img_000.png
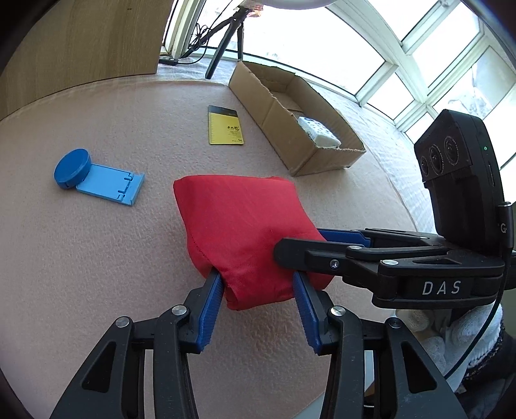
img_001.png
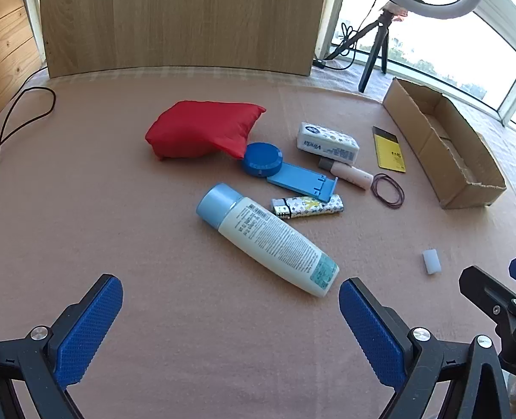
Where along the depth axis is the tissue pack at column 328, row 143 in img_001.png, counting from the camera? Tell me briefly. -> Roughly 327 mm from the viewpoint.
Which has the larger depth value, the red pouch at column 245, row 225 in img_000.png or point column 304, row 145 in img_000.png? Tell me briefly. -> I'd go with point column 304, row 145 in img_000.png.
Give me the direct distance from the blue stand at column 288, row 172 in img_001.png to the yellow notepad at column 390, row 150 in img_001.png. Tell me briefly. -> Just about 210 mm.
